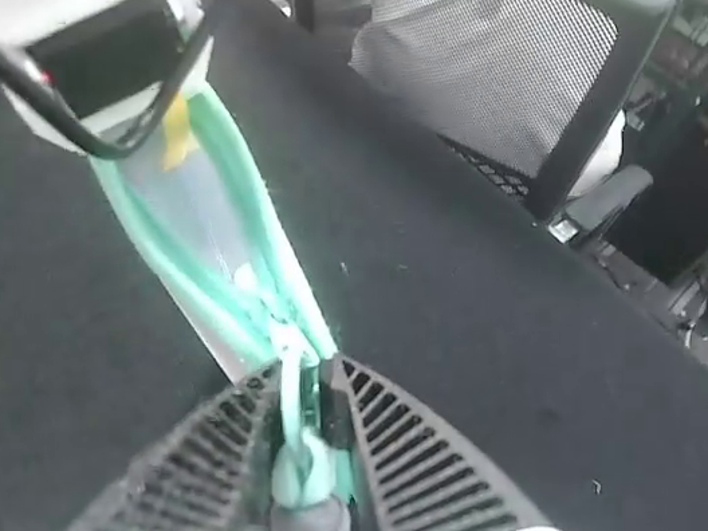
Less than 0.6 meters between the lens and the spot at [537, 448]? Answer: yes
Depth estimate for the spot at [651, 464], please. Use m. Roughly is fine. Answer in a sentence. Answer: The spot at [651, 464] lies at roughly 0.38 meters from the camera.
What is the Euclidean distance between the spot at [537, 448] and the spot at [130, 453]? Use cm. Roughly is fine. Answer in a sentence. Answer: The estimated distance from the spot at [130, 453] to the spot at [537, 448] is 23 centimeters.
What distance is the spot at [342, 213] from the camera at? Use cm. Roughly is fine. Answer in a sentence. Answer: The camera is separated from the spot at [342, 213] by 46 centimeters.
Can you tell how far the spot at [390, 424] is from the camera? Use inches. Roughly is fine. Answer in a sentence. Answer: Along the camera's viewing axis, the spot at [390, 424] is 4 inches out.
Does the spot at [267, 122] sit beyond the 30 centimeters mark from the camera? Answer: yes
